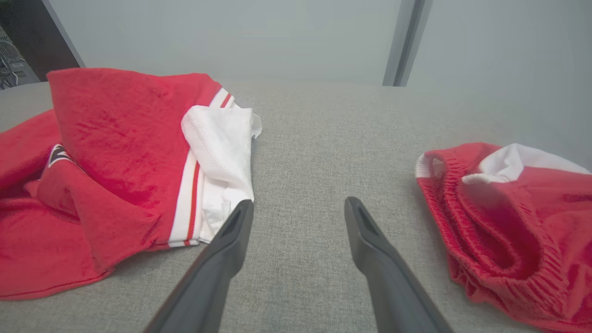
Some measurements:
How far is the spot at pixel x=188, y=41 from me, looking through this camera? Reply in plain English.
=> Estimated at 0.637 metres.
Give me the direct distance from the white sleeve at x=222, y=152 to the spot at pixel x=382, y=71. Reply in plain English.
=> I'd say 0.612 metres.
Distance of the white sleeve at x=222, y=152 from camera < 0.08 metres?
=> no
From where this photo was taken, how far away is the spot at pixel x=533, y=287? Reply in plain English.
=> The depth is 0.100 metres.
